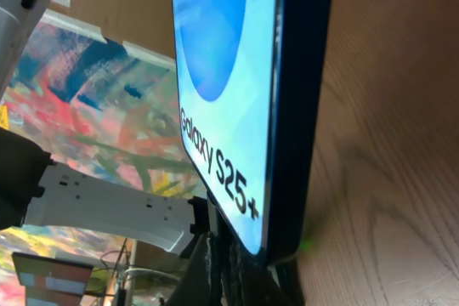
The gripper is lined up with the phone seen at <227, 101> once it moves 0.3 centimeters right and 5.6 centimeters up.
